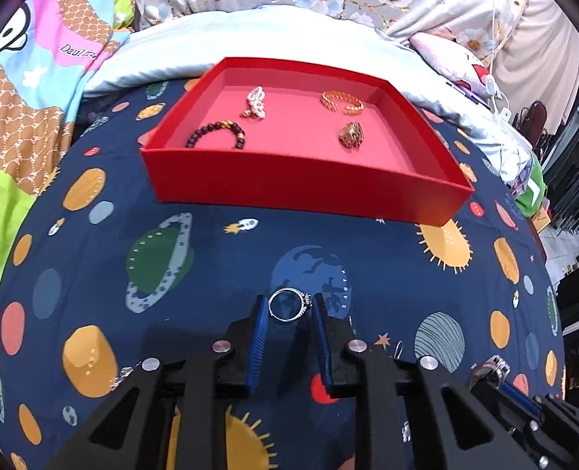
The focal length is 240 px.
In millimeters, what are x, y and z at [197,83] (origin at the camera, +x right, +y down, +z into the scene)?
(-90, -148, 185)

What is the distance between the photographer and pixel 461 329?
5.26 inches

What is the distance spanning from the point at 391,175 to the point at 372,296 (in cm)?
7.8

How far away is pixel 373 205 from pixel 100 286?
0.20 metres

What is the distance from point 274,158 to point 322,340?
9.7 cm

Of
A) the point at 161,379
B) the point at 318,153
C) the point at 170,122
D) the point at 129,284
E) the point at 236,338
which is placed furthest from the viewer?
the point at 318,153

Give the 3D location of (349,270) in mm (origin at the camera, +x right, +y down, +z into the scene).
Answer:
(39, 23, 151)

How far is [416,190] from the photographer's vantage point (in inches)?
5.76

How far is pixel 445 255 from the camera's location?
168 mm

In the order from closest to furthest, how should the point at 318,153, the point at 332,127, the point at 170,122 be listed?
1. the point at 170,122
2. the point at 318,153
3. the point at 332,127

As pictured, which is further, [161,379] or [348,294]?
[348,294]

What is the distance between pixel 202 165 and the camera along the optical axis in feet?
0.43

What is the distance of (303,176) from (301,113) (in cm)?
16.0

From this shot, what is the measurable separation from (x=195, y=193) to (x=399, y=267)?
0.15 m

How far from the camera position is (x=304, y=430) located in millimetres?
94

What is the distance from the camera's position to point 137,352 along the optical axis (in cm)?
10.3

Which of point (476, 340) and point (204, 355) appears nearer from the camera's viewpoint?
point (204, 355)

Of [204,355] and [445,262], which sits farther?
[445,262]

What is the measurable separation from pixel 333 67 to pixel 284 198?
247 mm

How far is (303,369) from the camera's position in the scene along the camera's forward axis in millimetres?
114

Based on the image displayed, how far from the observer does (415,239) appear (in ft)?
0.56

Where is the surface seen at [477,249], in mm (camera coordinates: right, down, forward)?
(183, 13, 178)

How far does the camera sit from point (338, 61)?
1.119 feet
